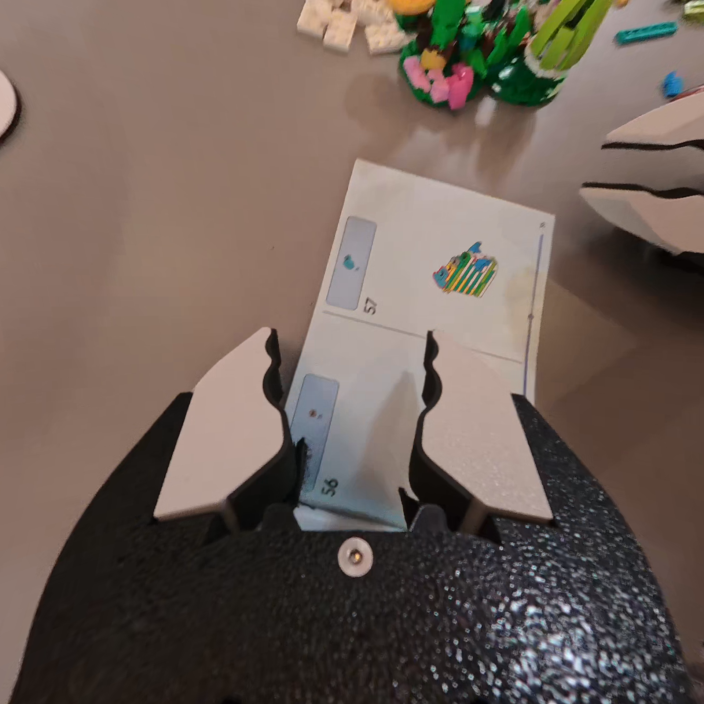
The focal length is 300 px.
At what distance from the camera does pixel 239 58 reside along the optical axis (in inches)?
7.04

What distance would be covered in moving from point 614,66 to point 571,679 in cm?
33.4

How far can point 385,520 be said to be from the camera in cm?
14.5

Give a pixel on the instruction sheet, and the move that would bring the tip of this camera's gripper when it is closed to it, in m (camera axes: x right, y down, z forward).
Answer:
(438, 267), offset (0.049, -0.039, 0.026)

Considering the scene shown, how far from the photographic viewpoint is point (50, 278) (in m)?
0.15

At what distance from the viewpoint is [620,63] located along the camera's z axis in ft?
0.68

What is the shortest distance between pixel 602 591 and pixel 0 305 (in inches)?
9.45

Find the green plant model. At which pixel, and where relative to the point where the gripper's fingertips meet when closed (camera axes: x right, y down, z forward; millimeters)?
[475,58], offset (73, -165, 31)

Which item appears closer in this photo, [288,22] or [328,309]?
[328,309]

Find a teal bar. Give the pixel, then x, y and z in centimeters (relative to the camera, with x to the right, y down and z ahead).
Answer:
(645,33), at (20.8, -22.6, 20.9)

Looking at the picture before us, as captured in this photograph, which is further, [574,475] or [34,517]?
[34,517]

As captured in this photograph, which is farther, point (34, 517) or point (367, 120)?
point (367, 120)

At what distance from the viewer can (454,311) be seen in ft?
0.54

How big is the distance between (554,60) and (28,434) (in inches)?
13.14

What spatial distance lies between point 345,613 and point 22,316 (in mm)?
196

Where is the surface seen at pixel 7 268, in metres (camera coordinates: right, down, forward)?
(-0.170, -0.041, 0.146)

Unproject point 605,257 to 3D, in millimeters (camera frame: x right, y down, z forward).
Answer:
(156, -58, 181)

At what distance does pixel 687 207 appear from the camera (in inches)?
5.30

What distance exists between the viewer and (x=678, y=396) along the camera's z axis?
170mm

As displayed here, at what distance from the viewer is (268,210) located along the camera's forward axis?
0.17 metres
